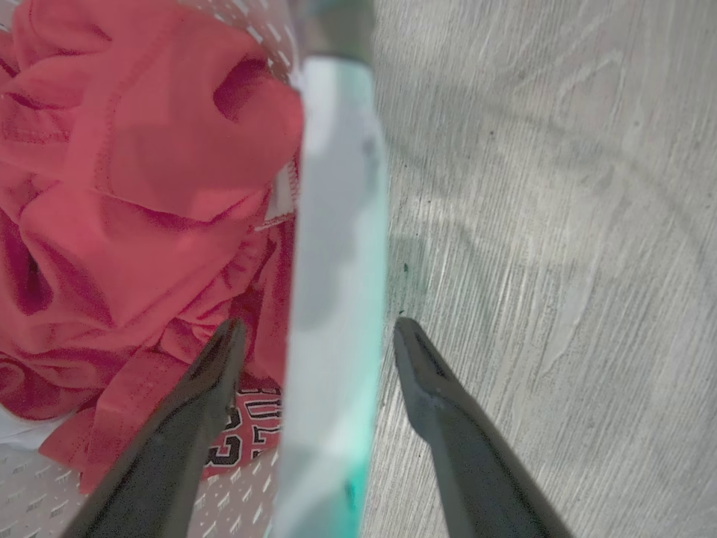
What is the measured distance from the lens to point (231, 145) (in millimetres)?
109

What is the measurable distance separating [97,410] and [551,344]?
0.736 ft

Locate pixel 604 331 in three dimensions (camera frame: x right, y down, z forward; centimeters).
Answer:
(12.4, 3.2, 20.0)

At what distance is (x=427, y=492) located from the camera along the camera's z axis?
0.222m

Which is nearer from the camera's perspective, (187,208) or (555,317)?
(187,208)

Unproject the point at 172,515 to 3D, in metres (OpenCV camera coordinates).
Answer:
(-0.032, 0.042, 0.059)

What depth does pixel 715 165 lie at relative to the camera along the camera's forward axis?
18.3cm

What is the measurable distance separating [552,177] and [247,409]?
184mm

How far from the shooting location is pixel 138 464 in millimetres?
58

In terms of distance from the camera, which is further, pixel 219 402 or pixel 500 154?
pixel 500 154

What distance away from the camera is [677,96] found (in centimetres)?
17.8

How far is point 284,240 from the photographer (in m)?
0.162

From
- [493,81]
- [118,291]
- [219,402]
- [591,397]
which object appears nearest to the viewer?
[219,402]

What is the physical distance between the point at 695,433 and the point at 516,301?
0.396ft

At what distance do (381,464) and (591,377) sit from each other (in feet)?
0.404

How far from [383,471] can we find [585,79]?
0.753ft

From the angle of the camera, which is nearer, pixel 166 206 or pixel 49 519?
pixel 166 206

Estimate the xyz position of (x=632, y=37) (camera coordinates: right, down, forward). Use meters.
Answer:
(0.124, -0.105, 0.174)

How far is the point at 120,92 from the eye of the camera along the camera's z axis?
9.8 centimetres

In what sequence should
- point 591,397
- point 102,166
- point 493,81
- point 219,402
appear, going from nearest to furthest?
point 219,402
point 102,166
point 493,81
point 591,397

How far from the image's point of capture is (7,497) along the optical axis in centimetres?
14.3

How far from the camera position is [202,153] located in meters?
0.107

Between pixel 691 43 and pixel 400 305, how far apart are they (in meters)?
0.179
